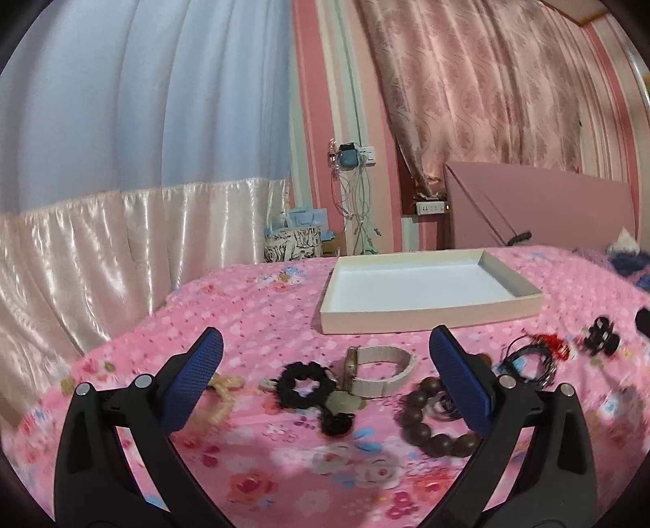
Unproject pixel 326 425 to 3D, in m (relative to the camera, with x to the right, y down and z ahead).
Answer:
(0.002, 0.131, 0.167)

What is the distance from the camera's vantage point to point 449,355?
8.3 cm

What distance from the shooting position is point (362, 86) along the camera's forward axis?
1.03 m

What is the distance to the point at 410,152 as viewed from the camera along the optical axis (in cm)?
105.6

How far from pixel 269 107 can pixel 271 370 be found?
848mm

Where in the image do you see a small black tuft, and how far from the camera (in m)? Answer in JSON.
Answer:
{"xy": [337, 423], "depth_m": 0.167}

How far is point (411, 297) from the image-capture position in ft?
1.27

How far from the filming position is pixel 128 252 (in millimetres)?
334

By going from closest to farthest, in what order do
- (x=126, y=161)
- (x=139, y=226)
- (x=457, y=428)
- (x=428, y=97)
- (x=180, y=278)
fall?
(x=457, y=428)
(x=126, y=161)
(x=139, y=226)
(x=180, y=278)
(x=428, y=97)

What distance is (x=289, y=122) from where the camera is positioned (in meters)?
1.14

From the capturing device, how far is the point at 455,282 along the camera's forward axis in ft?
1.37

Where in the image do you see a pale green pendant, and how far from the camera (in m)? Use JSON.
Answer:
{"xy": [343, 401], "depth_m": 0.196}

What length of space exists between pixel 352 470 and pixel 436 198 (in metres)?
1.24

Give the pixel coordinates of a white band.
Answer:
(380, 369)

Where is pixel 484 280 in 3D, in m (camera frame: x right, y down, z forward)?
(0.300, 0.040, 0.402)

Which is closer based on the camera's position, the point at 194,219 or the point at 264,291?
the point at 264,291

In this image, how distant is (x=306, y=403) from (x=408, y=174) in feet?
3.84

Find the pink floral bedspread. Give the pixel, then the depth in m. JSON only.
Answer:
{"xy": [252, 308], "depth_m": 0.393}

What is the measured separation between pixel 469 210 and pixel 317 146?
0.80m

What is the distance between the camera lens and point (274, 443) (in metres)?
0.16

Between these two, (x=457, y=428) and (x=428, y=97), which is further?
(x=428, y=97)
